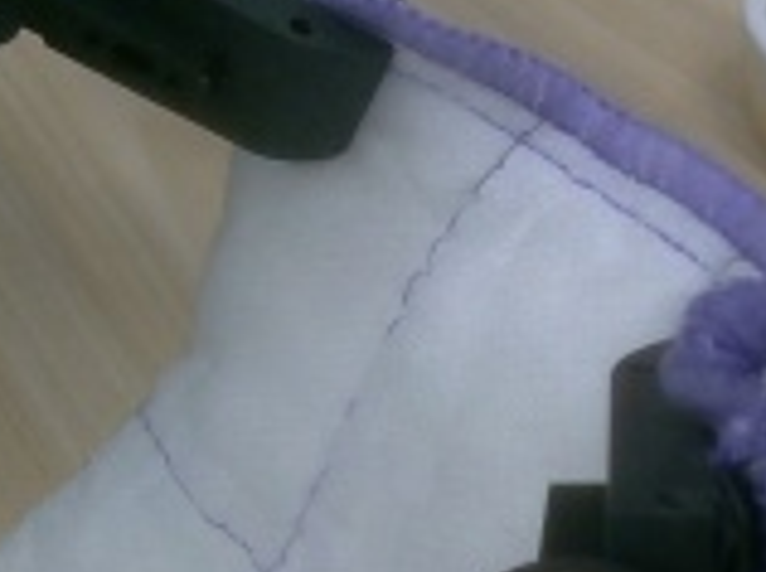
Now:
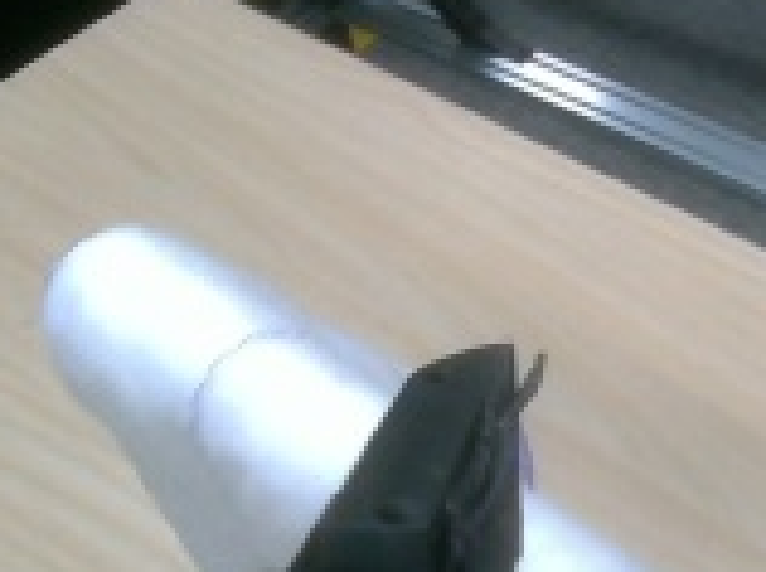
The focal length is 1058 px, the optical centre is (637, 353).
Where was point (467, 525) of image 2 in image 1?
on the gripper
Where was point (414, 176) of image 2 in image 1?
out of view
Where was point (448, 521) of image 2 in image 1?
on the gripper
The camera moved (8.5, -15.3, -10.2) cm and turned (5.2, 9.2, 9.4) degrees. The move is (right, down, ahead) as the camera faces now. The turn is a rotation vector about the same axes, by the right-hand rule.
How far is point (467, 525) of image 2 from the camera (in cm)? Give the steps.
Match in image 1: it moves with the camera, so can't triangulate
Depth by eye ≈ 7.8 cm
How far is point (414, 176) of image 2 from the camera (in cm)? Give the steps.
Match in image 1: out of view, so can't triangulate
Depth by eye ≈ 48.6 cm
